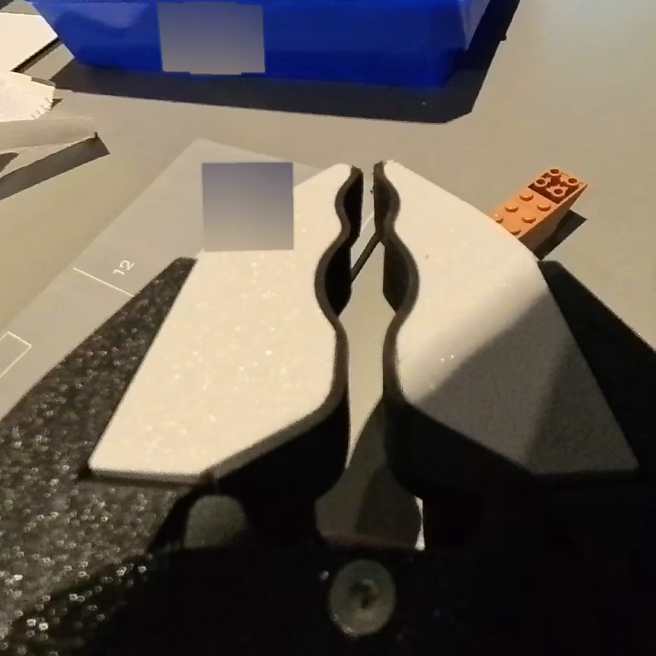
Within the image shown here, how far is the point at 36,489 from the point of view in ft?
0.23

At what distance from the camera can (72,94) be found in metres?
0.36

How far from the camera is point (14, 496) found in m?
0.07

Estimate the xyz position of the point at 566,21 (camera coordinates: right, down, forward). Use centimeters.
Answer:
(13.3, -17.2, 27.4)

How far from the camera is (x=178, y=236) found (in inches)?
10.02

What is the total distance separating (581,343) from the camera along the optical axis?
7.9cm

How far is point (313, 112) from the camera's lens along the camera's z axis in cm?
28.6

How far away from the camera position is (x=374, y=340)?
20.5 cm

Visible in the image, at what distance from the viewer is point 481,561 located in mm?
56

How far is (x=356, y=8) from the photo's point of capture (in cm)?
24.0

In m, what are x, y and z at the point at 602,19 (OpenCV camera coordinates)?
(0.151, -0.169, 0.267)

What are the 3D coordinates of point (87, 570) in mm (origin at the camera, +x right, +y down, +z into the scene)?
(-23, 22, 62)
